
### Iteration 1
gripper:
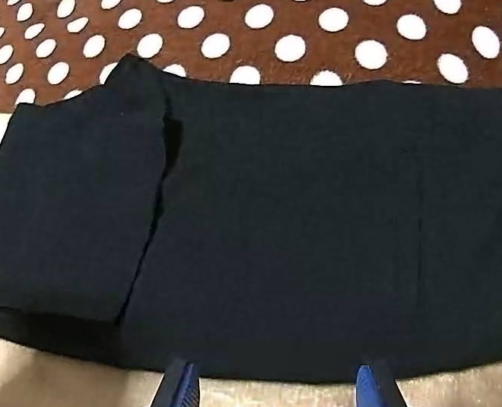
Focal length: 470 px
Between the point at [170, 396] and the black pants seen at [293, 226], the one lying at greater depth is the black pants seen at [293, 226].

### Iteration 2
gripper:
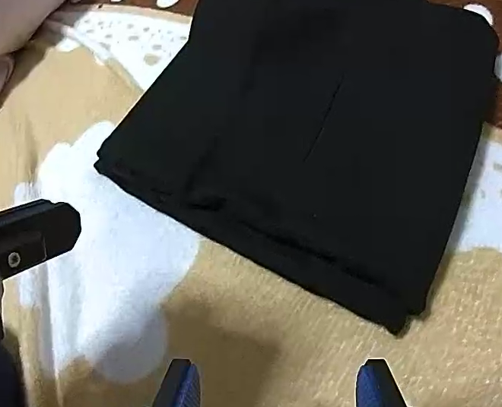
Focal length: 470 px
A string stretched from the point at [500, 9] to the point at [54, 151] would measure 36.0 centimetres.
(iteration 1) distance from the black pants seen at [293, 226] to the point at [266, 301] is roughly 4.8 centimetres
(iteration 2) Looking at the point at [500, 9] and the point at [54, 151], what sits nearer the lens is the point at [500, 9].
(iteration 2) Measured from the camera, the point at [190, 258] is 27.0 centimetres away.
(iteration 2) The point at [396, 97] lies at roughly 25.7 centimetres from the camera.
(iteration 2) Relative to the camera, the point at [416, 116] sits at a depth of 24.7 centimetres.
